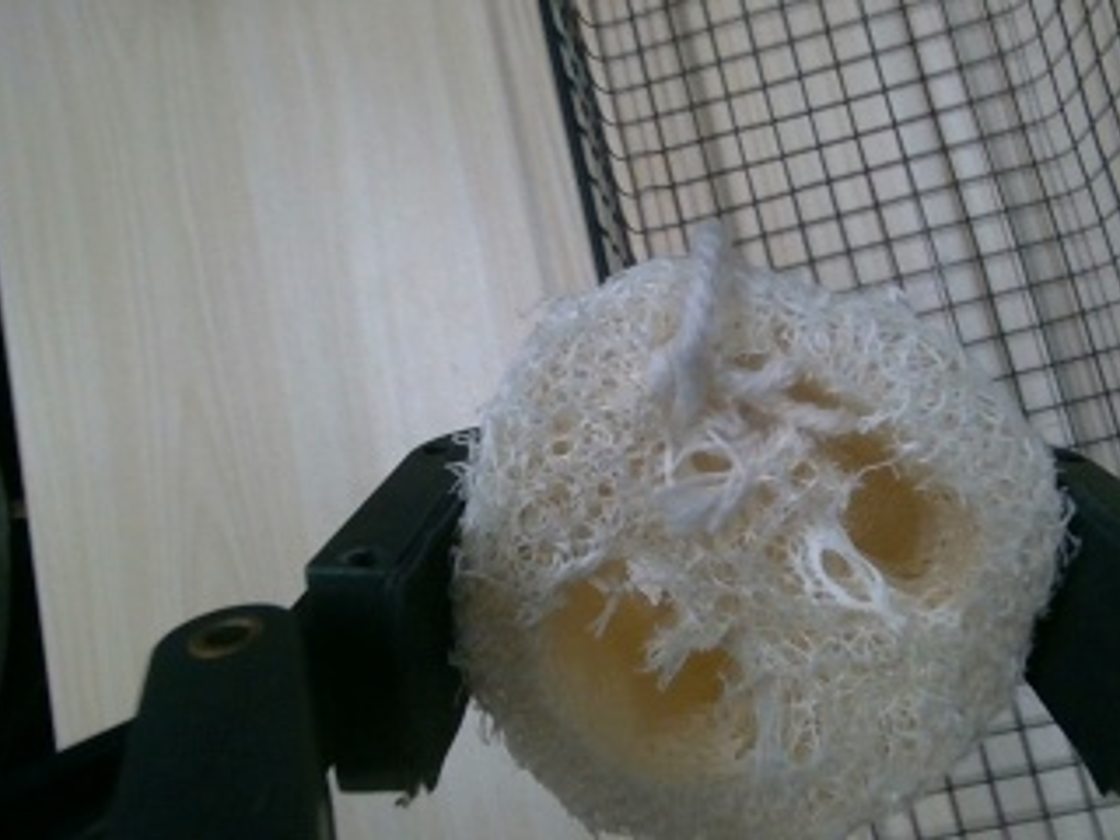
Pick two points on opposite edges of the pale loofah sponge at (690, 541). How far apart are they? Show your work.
Real size ≈ 4.9 cm
Opposite edges: (475, 460), (1018, 666)
Size in the image = √((1018 − 475)² + (666 − 460)²) = 581 px
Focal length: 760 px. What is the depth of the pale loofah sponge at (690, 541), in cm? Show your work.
Depth = focal length × real size / size in the image = 760 × 4.9 / 581 = 6.4 cm
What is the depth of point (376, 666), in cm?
6.5
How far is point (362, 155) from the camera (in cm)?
27.6
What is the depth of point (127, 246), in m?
0.284
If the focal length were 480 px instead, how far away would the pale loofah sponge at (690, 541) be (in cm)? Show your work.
Depth = focal length × real size / size in the image = 480 × 4.9 / 581 = 4.0 cm
